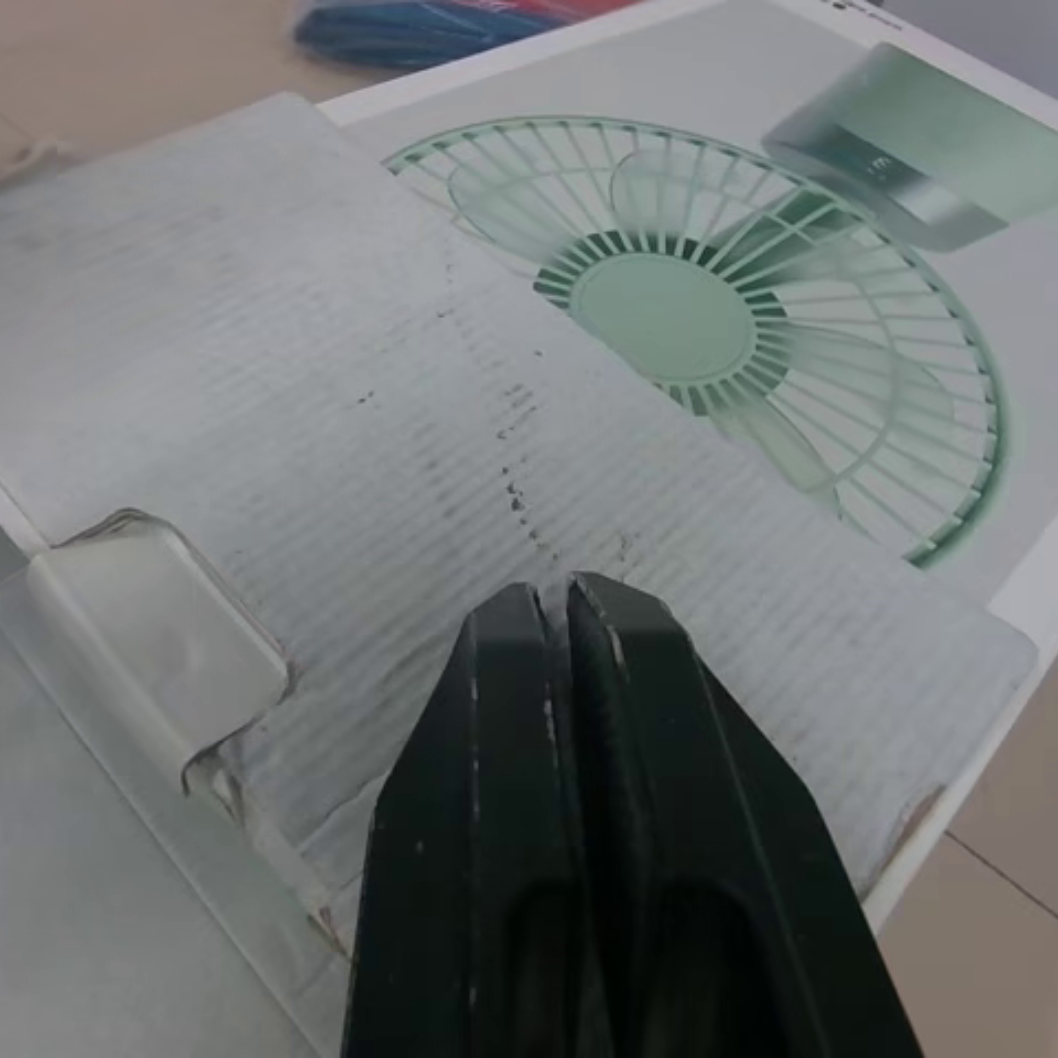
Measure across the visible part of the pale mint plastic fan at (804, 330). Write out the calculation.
Actual size ≈ 10.4 cm
Endpoints: (507, 120), (995, 465)
Size in the image = √((995 − 507)² + (465 − 120)²) = 598 px
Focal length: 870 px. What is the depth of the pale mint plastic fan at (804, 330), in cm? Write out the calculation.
Distance = focal length × actual size ÷ size in the image = 870 × 10.4 ÷ 598 = 15.1 cm
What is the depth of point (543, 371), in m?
0.127
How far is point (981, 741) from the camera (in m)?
0.099
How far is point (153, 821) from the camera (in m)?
0.168
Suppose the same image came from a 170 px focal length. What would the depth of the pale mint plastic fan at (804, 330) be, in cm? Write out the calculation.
Distance = focal length × actual size ÷ size in the image = 170 × 10.4 ÷ 598 = 3.0 cm
